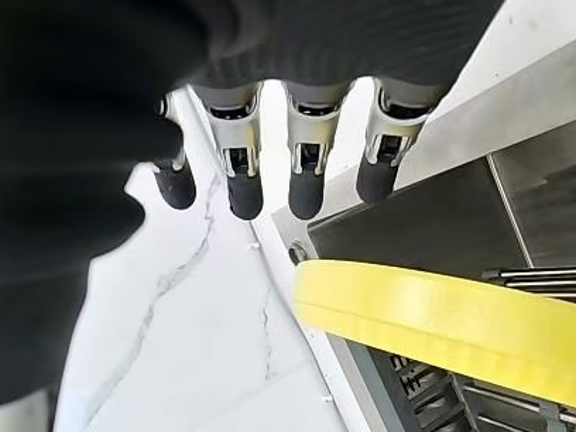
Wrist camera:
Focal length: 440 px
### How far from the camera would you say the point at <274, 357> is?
I'd estimate 520 millimeters.

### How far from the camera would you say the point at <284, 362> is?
I'd estimate 524 millimeters.

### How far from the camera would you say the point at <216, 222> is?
I'd estimate 507 millimeters.

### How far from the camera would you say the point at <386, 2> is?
I'd estimate 78 millimeters.

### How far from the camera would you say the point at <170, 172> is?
I'd estimate 160 millimeters.

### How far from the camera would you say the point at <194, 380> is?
I'd estimate 488 millimeters.

